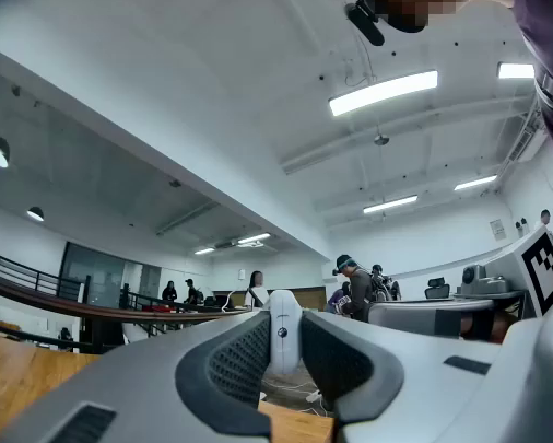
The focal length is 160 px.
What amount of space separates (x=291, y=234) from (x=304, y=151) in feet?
5.589

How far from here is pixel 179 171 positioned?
57.22 inches

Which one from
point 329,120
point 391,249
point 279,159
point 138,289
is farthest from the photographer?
point 138,289

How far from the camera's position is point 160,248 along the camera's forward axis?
236.79 inches

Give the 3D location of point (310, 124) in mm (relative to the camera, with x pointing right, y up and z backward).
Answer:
(586, 1724, -2668)

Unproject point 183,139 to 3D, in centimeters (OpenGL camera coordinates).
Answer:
(-93.7, 82.8, -147.1)

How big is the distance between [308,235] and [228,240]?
3895mm

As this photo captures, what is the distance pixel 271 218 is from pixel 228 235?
4508 mm

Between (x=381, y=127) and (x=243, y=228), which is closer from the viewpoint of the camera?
(x=381, y=127)

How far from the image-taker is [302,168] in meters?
3.280

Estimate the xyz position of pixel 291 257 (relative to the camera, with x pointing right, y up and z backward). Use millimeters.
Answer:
(543, -1340, -6005)

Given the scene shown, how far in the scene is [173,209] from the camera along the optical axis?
4852mm

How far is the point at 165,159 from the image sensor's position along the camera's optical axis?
4.260 feet

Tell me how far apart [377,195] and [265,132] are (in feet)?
10.648

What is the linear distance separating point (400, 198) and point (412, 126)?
1625 millimetres

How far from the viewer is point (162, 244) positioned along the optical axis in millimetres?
6131

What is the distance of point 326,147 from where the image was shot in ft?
9.546

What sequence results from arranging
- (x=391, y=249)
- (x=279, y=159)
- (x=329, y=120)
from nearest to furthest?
(x=329, y=120), (x=279, y=159), (x=391, y=249)

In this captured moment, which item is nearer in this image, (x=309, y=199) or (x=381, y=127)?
(x=381, y=127)

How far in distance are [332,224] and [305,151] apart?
286.7 centimetres

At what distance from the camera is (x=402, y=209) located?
4.309 meters

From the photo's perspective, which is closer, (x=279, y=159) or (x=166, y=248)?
(x=279, y=159)

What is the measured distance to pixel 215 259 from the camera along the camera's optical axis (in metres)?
7.474
